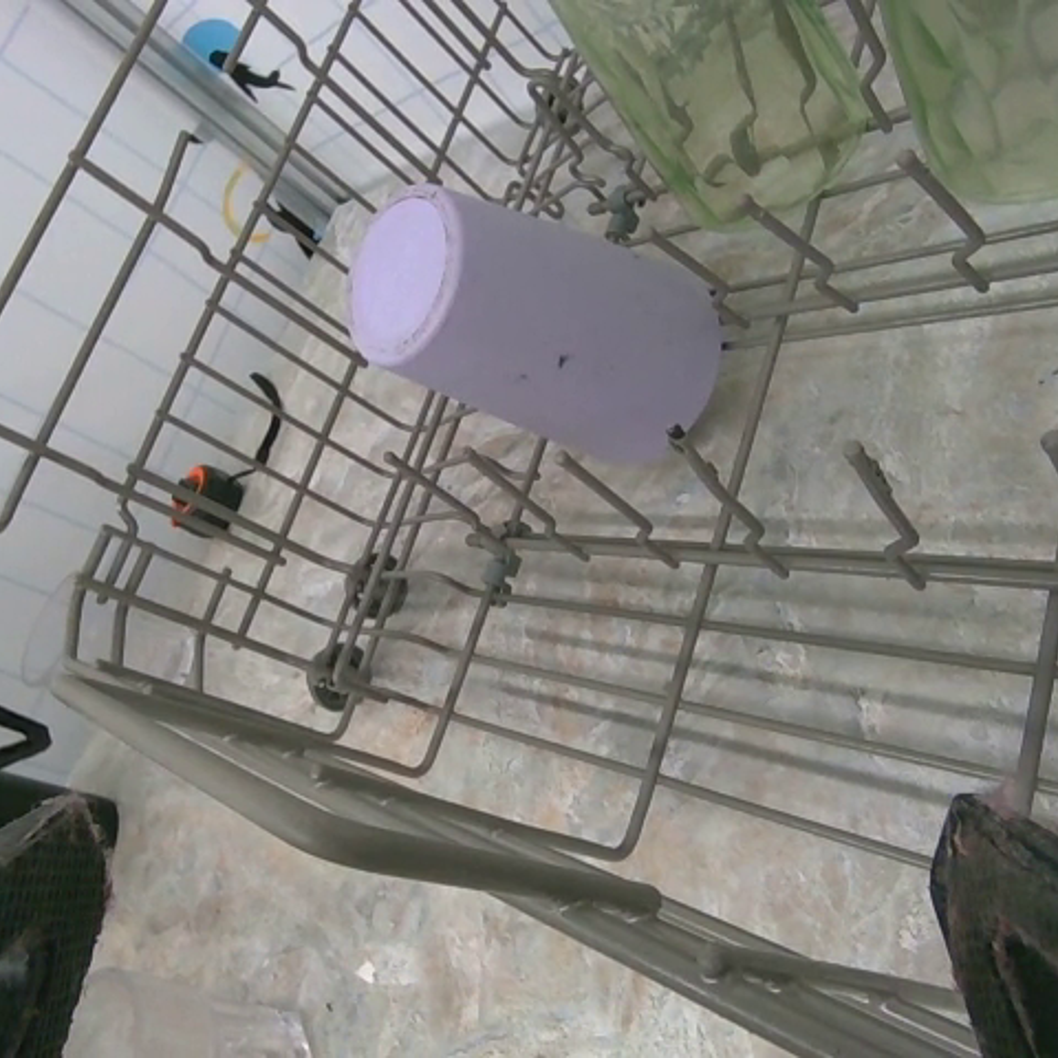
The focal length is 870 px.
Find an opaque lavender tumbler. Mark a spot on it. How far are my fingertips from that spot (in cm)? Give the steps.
Where the fingertips would meet: pixel (516, 845), depth: about 9.5 cm
Opaque lavender tumbler: pixel (580, 340), depth: about 29.3 cm
Ahead = object depth - fingertip depth = 29.3 - 9.5 = 19.8 cm
Right of the fingertips: about 2.6 cm
Down from the fingertips: about -9.9 cm
Total distance = sqrt(ahead^2 + right^2 + down^2) = sqrt(19.8^2 + 2.6^2 + (-9.9)^2) = 22.3 cm
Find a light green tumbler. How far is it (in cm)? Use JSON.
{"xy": [737, 93], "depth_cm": 30.0}
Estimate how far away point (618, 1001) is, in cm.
29.4
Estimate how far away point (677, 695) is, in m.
0.290
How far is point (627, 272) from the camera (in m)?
0.309
